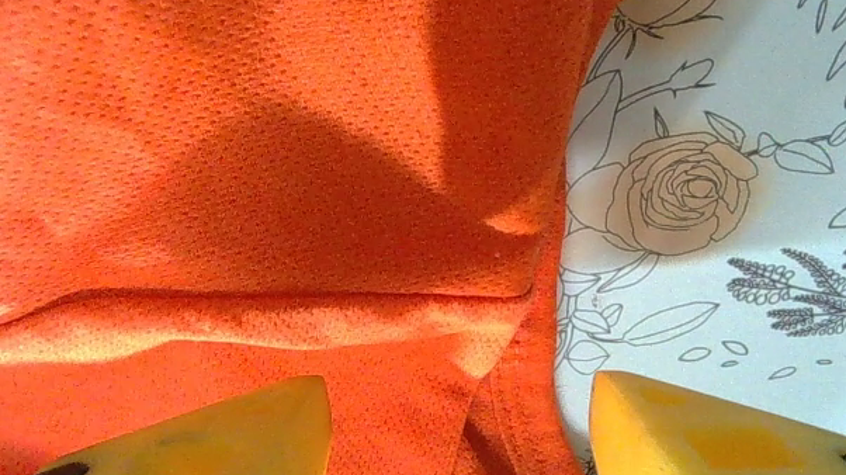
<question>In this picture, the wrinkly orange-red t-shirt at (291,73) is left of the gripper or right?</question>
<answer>left</answer>
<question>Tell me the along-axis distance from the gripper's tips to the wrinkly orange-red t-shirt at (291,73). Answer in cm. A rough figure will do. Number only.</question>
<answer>1</answer>
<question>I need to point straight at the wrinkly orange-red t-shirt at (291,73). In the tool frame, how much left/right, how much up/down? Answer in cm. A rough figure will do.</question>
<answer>left by 2 / up by 5</answer>
